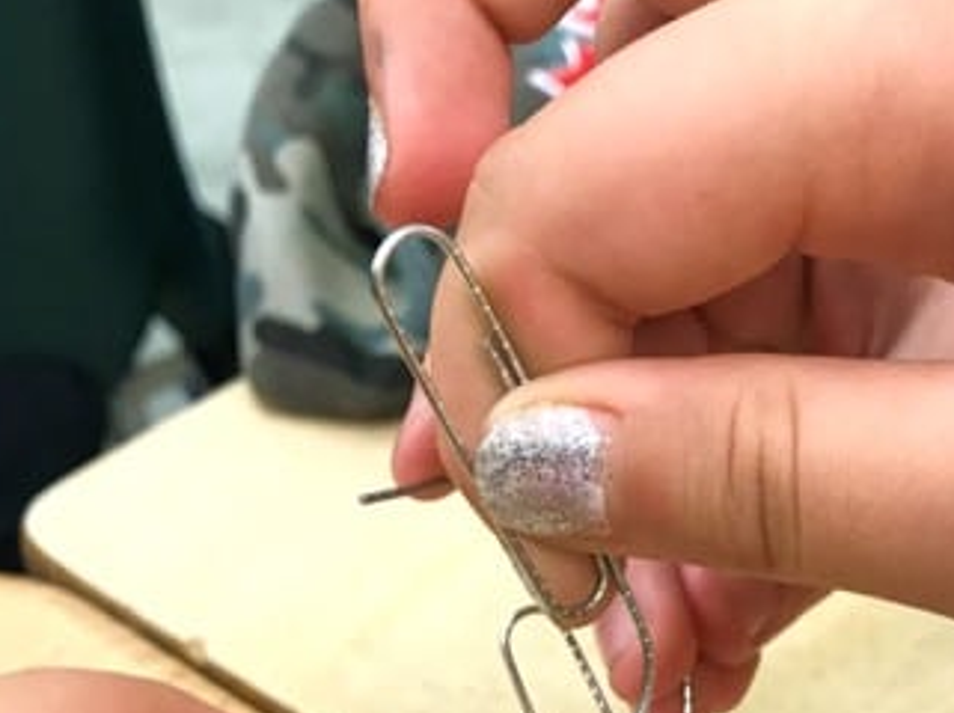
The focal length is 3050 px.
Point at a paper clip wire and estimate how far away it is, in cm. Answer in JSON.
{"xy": [450, 429], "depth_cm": 31.8}
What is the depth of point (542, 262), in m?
0.306
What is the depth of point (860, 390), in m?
0.289
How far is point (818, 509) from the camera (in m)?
0.291
